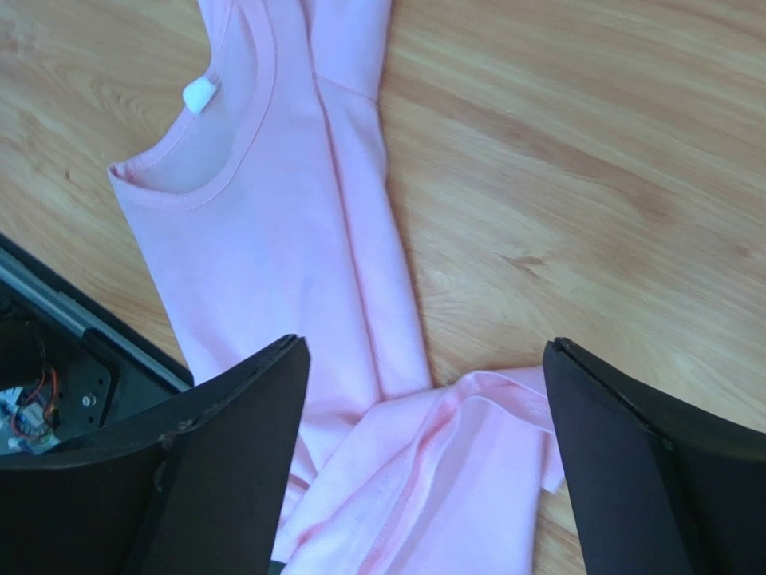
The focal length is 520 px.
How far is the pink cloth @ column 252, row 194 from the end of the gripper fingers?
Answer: roughly 0.254 meters
